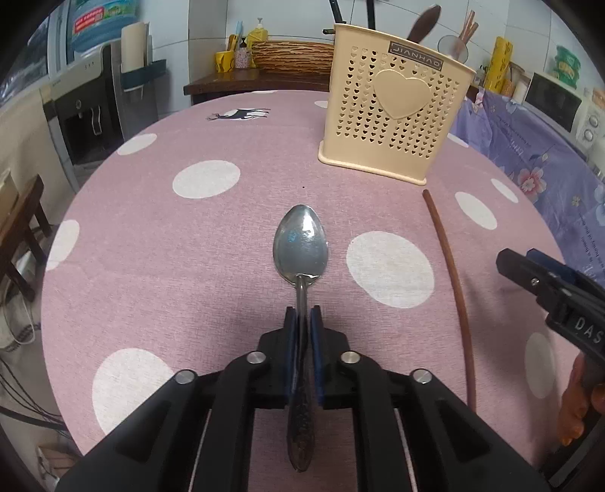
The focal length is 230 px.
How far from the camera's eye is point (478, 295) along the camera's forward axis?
0.153 metres

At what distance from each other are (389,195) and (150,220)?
228mm

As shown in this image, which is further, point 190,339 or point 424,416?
point 190,339

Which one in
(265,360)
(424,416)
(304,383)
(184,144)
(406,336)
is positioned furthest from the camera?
(184,144)

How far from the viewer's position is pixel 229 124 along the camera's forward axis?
0.303 m

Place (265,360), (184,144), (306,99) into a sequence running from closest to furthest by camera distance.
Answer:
(265,360)
(184,144)
(306,99)

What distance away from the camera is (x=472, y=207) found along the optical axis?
23.6 cm

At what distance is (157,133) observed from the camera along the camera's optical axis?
0.286 metres

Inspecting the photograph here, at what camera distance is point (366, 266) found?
0.528 feet

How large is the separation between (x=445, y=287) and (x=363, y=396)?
0.445 feet

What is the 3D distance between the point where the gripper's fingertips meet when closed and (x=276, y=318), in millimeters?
15

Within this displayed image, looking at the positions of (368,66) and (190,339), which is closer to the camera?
(190,339)

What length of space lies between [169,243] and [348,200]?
0.156 meters

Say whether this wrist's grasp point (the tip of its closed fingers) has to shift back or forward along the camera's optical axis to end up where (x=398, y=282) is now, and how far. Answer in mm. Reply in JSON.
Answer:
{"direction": "forward", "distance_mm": 24}

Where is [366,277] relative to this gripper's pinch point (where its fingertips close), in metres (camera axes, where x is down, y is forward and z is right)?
(-0.019, 0.024, 0.043)

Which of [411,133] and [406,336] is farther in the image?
[411,133]

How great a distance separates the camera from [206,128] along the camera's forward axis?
0.959 ft

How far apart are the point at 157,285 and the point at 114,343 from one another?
5.2cm

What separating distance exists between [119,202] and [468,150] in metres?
0.642

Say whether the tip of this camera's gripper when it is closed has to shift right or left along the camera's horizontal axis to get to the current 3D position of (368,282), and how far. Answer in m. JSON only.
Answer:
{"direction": "right", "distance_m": 0.044}

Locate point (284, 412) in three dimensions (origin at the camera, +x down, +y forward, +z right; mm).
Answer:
(81, 98, -9)

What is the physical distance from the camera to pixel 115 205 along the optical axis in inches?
6.94

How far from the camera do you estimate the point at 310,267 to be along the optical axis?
144 mm

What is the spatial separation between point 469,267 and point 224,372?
0.681ft

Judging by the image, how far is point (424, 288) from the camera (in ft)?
0.502

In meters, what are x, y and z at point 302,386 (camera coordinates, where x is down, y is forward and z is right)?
(0.063, 0.099, 0.000)

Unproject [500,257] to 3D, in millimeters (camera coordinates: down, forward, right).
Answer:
(2, 116, 135)
